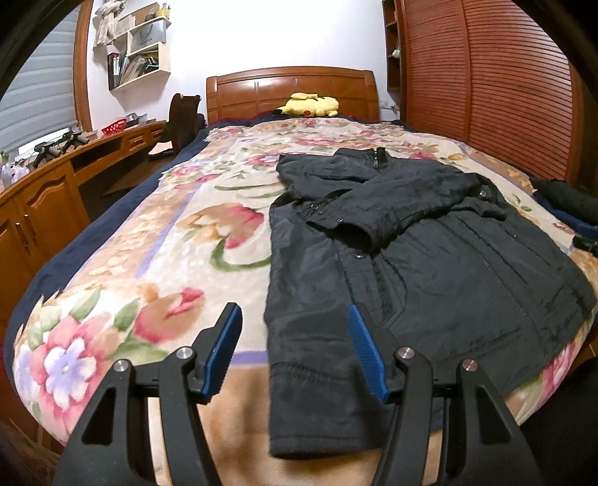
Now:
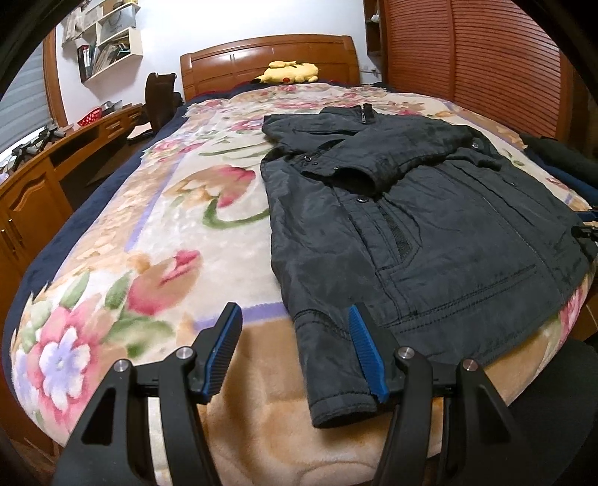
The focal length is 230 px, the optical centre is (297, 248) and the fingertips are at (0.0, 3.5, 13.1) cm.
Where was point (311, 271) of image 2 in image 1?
[296, 327]
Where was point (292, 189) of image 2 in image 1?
[294, 240]
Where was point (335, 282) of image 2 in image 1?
[315, 341]
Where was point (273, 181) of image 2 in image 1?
[277, 231]
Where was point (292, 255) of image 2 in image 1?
[282, 310]
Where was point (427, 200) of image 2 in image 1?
[421, 260]
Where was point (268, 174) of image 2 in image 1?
[275, 221]
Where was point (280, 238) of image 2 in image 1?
[274, 292]
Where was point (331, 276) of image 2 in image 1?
[312, 335]
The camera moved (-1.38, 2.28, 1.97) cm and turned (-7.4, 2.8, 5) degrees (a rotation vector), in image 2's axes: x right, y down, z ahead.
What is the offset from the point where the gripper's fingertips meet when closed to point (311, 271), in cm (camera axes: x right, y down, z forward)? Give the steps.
In image 1: (296, 327)
Lens distortion: too large to triangulate
Depth ≈ 14.3 cm
Right of the camera = (x − centre x) × depth ÷ focal length = (311 − 297) × 14.3 ÷ 230 = 0.9 cm
Down from the camera = (y − centre y) × depth ÷ focal length = (271 − 248) × 14.3 ÷ 230 = 1.4 cm
Offset = (right, down, depth) − fingertips = (0.9, 1.4, 14.3) − (0.0, 3.5, 13.1) = (0.9, -2.1, 1.2) cm
Is that point where the fingertips would close? no
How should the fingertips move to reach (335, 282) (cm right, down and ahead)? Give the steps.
In image 1: (315, 341)
Lens distortion: small
Without the rotation = (315, 341) rotated by (7.4, -2.8, -5) degrees = (310, 306)
Shift in x = 310 − 335 = -25 px
Pixels from centre = 310 − 297 = 13 px
Depth = (focal length × move right − pixels from centre × move ahead) ÷ shift = (230 × (-1.38) − 13 × 1.97) ÷ (-25) = (-317.4 − 25.61) ÷ (-25) = -343.01 ÷ (-25) = 13.7 cm
Right of the camera = (x − centre x) × depth ÷ focal length = (335 − 297) × 13.7 ÷ 230 = 2.3 cm
Down from the camera = (y − centre y) × depth ÷ focal length = (282 − 248) × 13.7 ÷ 230 = 2.0 cm
Offset = (right, down, depth) − fingertips = (2.3, 2.0, 13.7) − (0.0, 3.5, 13.1) = (2.3, -1.5, 0.6) cm
Is that point where the fingertips would close? maybe
